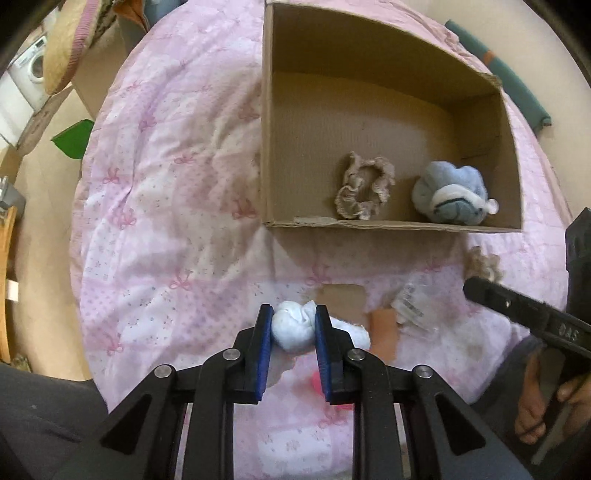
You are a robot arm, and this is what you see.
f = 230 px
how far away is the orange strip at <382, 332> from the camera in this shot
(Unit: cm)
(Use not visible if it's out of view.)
18.4
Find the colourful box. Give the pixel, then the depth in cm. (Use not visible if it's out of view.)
not visible
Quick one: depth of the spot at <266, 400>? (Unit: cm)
15.5
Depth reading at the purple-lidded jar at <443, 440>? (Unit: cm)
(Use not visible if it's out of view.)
not visible
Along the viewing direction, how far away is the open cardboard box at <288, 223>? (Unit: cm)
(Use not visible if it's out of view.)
12.1
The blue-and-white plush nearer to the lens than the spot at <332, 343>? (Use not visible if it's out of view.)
no
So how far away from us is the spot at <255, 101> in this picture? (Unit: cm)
24.1
